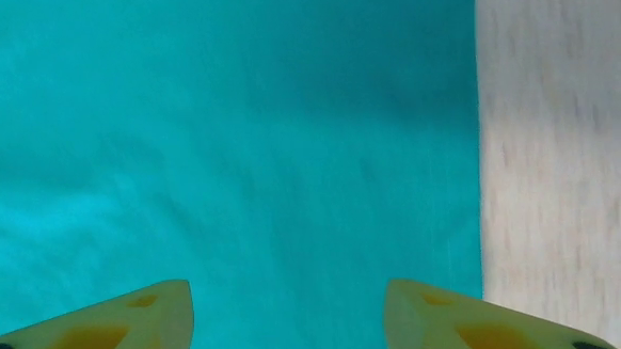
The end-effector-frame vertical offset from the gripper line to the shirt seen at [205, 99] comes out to 9 mm up.
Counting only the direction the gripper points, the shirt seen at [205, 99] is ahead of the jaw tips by 106 mm.
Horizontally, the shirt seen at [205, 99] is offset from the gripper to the left.
